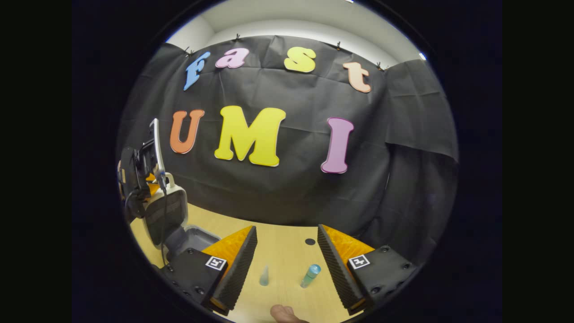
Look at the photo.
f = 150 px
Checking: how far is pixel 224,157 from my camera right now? 0.653 m
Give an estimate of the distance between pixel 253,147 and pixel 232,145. 0.110 m
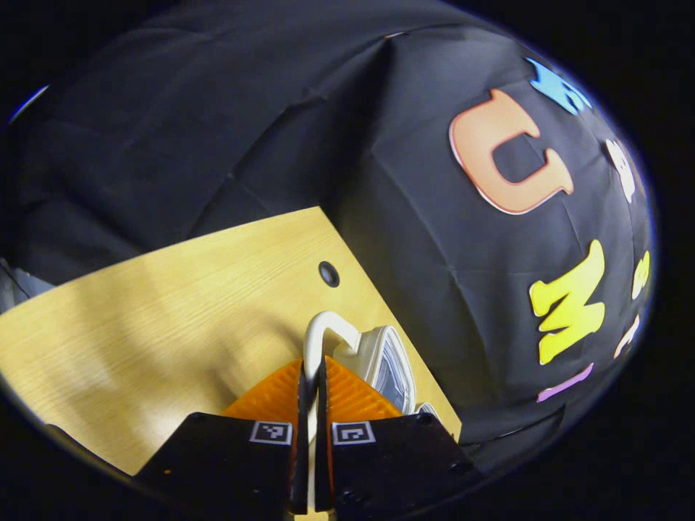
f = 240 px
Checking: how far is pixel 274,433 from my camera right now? 0.053 m
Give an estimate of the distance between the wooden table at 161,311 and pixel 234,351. 0.080 m
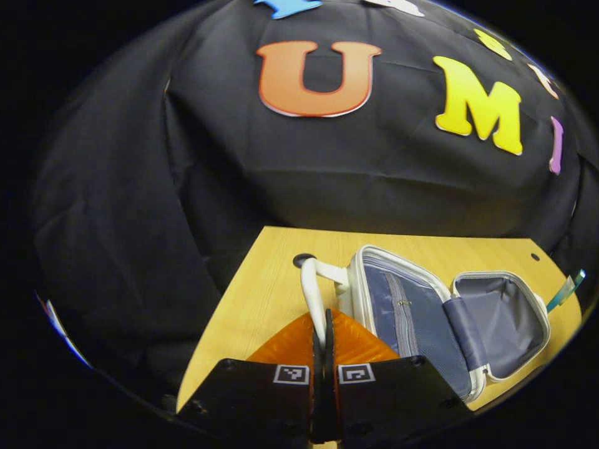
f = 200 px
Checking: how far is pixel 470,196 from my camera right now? 0.409 m
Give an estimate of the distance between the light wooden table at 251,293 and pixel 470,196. 0.619 m
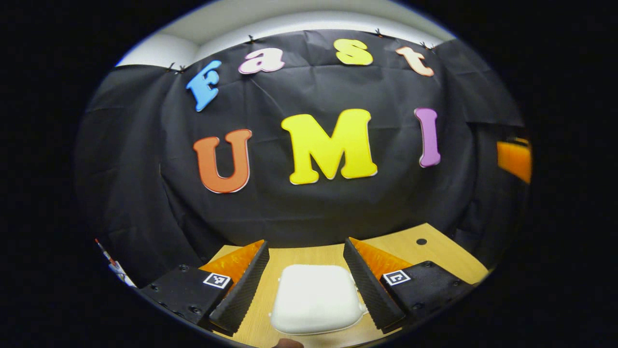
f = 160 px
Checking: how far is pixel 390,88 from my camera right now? 0.500 m
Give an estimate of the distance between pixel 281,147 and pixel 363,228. 0.523 m
